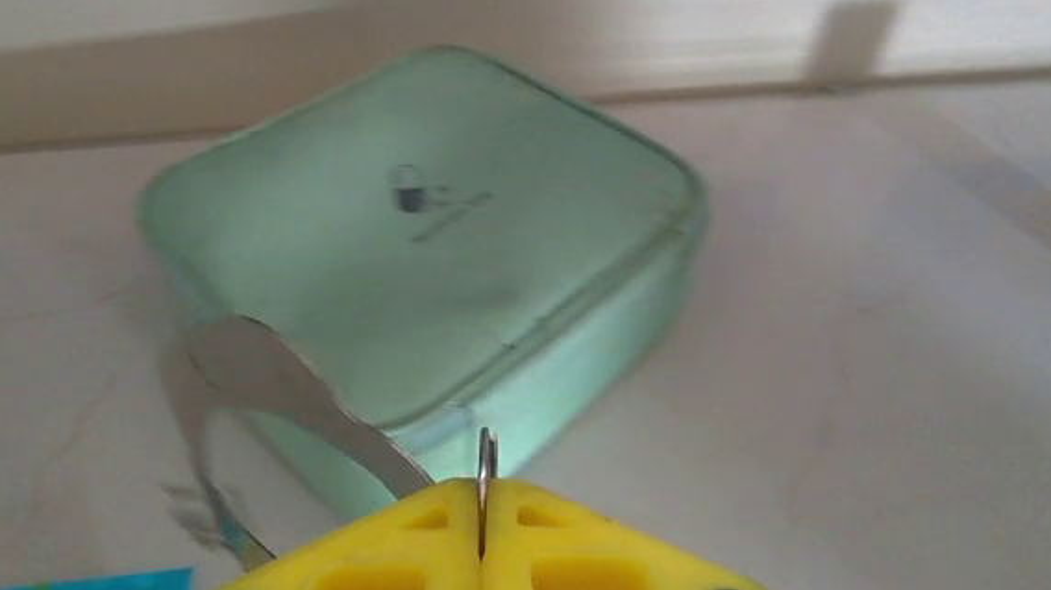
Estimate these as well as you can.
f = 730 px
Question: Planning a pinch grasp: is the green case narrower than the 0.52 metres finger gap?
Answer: Yes

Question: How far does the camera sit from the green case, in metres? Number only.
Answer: 0.362

